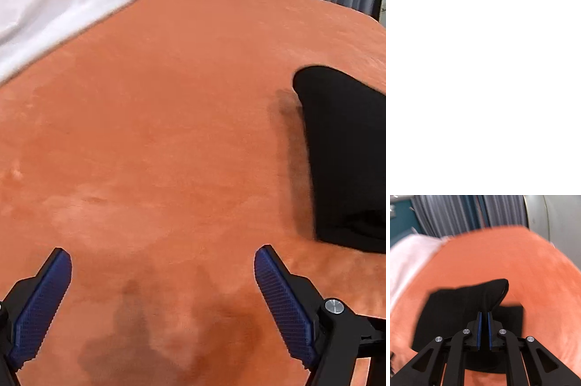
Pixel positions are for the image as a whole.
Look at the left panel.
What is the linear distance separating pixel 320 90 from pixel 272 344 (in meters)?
0.256

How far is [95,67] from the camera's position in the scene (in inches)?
15.09

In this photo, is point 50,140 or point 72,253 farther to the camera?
point 50,140

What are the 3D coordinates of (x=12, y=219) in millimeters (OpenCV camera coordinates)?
(-151, 24, 195)

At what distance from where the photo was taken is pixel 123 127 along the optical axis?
0.283m

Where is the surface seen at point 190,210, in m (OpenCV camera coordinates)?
(-0.002, 0.013, 0.216)

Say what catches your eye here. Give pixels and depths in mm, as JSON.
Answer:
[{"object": "orange blanket", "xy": [162, 112], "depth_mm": 303}]

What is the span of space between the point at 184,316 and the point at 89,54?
45.1 cm

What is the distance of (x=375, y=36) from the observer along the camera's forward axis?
73.1cm

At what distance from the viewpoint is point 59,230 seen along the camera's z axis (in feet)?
0.636

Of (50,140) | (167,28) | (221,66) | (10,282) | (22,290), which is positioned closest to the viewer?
(22,290)

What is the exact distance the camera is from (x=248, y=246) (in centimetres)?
19.8

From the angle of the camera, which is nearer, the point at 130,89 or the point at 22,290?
the point at 22,290

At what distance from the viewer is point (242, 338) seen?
0.153m

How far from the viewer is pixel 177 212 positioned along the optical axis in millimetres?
214

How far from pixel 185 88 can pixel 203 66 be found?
8.2 centimetres

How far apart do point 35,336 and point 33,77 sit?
1.441ft

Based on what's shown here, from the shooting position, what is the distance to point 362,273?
0.183 metres
